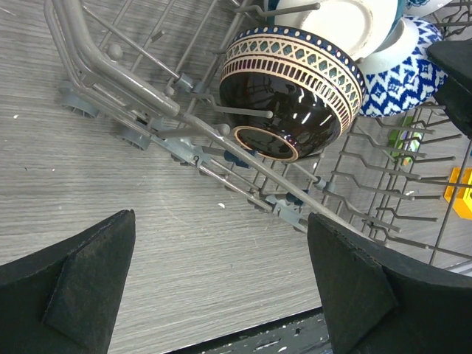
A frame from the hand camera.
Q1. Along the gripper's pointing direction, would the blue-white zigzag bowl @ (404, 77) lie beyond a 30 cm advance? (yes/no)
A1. No

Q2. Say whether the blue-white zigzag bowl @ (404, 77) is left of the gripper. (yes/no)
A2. No

